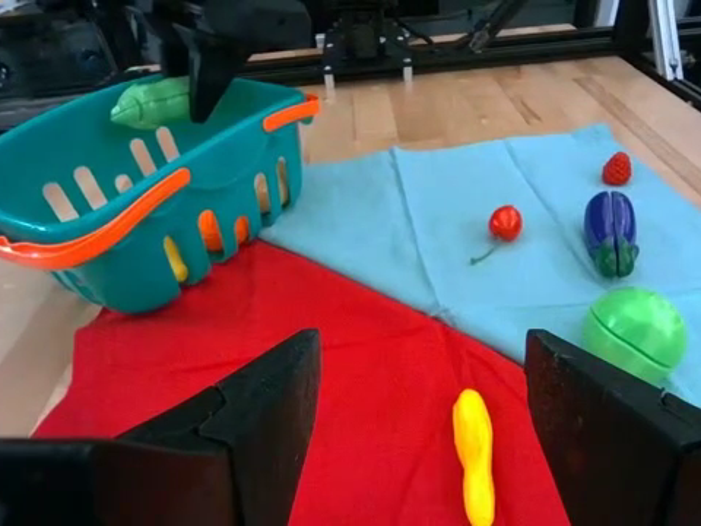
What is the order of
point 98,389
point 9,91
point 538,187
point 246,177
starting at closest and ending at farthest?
point 98,389, point 246,177, point 538,187, point 9,91

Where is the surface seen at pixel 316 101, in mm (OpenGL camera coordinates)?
(-25, 121, -359)

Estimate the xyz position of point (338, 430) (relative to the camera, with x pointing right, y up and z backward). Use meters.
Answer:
(-0.006, -0.084, -0.236)

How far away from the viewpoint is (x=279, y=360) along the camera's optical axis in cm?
8.6

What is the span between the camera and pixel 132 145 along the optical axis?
41.3cm

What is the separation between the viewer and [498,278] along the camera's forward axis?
12.30 inches

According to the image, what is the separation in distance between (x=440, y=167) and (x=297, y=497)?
31.6cm

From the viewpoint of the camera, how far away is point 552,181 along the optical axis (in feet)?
1.302

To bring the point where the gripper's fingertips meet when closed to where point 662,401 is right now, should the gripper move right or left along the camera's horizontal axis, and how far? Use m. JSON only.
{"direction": "right", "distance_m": 0.029}

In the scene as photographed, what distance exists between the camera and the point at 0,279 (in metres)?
0.382

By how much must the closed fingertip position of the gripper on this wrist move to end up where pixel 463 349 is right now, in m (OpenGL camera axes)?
(0.047, -0.029, -0.157)

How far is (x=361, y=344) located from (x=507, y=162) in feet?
0.808

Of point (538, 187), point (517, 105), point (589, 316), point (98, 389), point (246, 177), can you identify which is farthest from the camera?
point (517, 105)

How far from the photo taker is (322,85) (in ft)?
2.128

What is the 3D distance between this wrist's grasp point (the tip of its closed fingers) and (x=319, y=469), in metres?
0.139

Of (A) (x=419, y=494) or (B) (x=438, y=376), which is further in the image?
(B) (x=438, y=376)

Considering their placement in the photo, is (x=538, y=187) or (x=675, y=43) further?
(x=675, y=43)

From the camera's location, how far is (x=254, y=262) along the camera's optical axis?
35.5 centimetres

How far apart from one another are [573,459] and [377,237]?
28.8 centimetres

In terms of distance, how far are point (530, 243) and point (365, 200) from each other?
0.142 m

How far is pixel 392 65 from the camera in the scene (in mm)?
637

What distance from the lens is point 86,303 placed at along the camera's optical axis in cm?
34.7

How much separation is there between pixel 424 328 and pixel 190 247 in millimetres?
159

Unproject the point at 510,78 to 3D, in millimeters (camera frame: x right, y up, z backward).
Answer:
(210, 242, -607)

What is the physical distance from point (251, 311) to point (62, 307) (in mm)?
144

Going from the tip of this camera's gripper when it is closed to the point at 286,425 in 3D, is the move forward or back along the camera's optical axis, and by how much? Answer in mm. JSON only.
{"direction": "back", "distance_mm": 29}

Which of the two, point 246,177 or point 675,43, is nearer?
point 246,177
